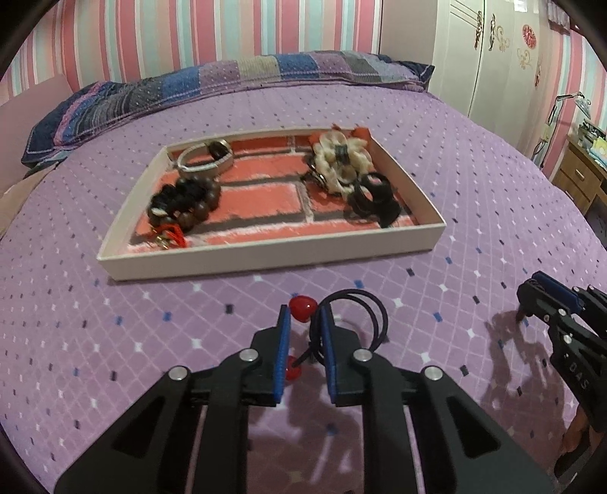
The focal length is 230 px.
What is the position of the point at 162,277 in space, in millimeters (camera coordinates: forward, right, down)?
(185, -129, 26)

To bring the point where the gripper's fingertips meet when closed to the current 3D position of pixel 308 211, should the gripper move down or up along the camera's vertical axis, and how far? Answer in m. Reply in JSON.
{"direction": "up", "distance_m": 0.076}

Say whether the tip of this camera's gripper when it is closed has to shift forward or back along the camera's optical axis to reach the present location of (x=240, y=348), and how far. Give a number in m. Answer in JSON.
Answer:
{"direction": "forward", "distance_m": 0.019}

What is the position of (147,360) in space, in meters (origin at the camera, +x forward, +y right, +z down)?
(0.134, -0.119, 0.084)

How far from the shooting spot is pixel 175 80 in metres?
0.67

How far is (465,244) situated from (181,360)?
0.30 m

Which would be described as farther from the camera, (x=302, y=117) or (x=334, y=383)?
(x=302, y=117)

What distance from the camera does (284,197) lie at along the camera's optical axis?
0.27 meters

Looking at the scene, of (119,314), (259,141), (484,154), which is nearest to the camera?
(119,314)

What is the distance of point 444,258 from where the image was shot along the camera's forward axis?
210 millimetres

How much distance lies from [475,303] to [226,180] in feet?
1.05

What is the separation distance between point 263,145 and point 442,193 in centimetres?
28.3

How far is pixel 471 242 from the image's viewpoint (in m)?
0.23

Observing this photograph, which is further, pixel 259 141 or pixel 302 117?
pixel 302 117

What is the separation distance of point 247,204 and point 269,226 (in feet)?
0.15

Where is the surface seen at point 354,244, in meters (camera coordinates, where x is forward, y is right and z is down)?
(0.190, 0.042, -0.004)

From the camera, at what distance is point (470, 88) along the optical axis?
907 mm

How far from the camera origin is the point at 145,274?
17.8 centimetres

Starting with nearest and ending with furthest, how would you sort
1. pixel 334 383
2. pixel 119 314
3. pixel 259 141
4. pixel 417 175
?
1. pixel 334 383
2. pixel 119 314
3. pixel 417 175
4. pixel 259 141

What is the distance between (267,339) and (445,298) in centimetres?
17.0

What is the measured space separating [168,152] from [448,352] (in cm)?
44.7

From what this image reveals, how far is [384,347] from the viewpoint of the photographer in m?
0.15

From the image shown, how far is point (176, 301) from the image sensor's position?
0.565 feet

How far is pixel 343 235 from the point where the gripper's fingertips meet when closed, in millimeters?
73

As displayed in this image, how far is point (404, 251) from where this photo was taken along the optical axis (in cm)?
20.9

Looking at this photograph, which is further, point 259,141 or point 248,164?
point 259,141

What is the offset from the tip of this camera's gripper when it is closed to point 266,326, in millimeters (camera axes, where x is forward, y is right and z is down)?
(32, -27, 21)
